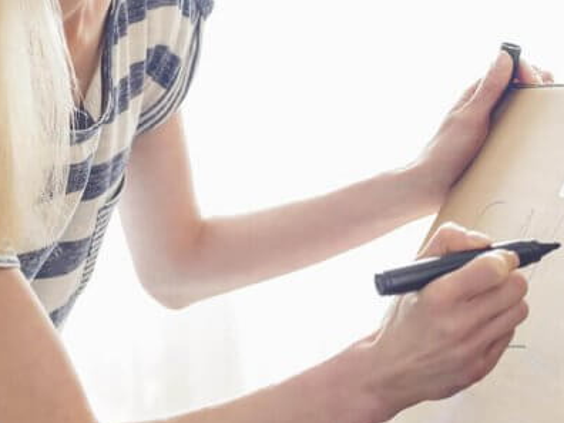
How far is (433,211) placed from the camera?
1.09 metres

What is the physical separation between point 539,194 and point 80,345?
1.14m

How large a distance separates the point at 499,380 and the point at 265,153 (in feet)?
3.12

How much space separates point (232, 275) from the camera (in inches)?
48.4

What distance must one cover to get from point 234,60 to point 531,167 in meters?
0.88

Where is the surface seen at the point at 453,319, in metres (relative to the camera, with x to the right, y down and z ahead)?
(0.09, 0.05, 0.70)

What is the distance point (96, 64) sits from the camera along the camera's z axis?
108 cm

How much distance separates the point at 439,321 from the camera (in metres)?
0.71

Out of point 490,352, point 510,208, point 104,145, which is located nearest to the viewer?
point 490,352

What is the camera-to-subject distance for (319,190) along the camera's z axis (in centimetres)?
167

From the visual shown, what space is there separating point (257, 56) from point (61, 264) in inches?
26.2

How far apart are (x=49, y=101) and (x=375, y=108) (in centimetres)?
74

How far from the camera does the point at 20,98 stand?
91 cm

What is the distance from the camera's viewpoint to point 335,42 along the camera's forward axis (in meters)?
1.64

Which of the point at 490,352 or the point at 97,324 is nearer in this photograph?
the point at 490,352

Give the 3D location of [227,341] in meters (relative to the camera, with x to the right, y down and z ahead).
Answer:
(-0.07, 0.16, 1.76)

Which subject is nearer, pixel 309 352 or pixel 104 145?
pixel 104 145

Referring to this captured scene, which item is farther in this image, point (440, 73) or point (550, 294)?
point (440, 73)

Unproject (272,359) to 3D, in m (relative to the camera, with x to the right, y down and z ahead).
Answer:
(-0.01, 0.18, 1.74)

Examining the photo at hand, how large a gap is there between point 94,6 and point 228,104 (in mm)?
623

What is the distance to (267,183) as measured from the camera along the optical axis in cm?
170

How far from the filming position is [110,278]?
6.06 feet

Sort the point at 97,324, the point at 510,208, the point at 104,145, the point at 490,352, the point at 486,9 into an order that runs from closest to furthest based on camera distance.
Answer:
1. the point at 490,352
2. the point at 510,208
3. the point at 104,145
4. the point at 486,9
5. the point at 97,324
